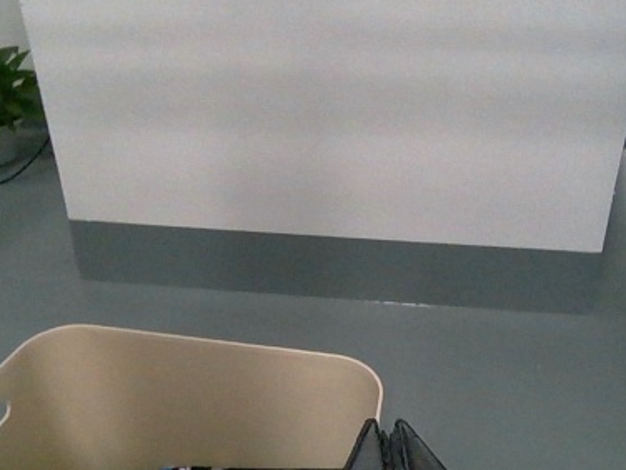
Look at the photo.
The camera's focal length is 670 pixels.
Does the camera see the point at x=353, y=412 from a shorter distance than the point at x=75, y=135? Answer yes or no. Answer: yes
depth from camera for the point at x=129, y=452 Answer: 71.6 centimeters
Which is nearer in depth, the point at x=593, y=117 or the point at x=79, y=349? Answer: the point at x=79, y=349
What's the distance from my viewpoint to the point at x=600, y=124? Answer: 94.8 centimeters
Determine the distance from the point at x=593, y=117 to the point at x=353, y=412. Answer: 58.4 centimeters
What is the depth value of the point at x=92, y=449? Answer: 70.3 centimeters
